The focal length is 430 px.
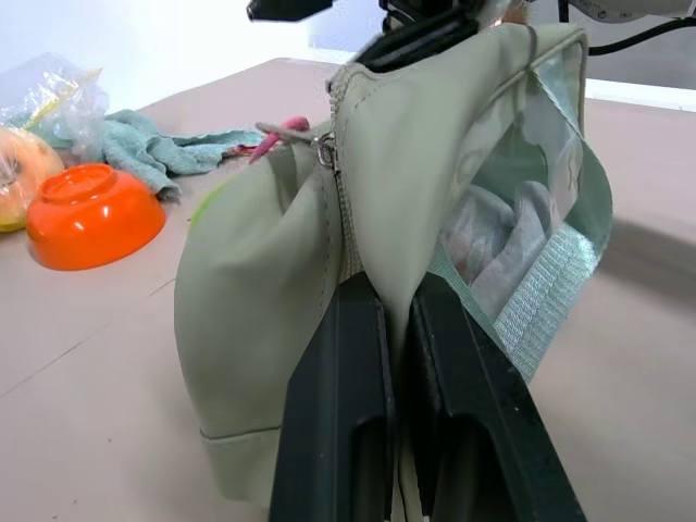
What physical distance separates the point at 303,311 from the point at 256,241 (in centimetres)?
2.1

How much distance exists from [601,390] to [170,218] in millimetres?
350

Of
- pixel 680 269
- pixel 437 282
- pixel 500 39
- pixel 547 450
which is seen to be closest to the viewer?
pixel 547 450

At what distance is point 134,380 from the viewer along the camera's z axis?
0.25 m

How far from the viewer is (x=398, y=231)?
82mm

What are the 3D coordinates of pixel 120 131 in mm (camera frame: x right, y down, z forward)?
(-235, -135, 434)

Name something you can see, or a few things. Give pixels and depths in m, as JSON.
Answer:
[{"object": "grey-green rag", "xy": [147, 147], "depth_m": 0.420}]

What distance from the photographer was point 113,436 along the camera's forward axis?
0.22 metres

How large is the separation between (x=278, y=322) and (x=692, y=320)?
0.823 feet

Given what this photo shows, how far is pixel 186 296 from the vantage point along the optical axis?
11.2 cm

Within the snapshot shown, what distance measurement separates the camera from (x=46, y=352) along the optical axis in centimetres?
26.7

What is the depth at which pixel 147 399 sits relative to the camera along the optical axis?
0.776ft

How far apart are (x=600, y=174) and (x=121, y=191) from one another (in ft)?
1.11

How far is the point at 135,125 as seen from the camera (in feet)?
1.54

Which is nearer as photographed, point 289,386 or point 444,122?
point 289,386

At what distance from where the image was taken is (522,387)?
62 mm

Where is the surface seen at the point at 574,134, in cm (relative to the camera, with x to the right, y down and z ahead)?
(9.2, -5.2, 17.2)

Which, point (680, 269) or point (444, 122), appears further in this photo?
point (680, 269)
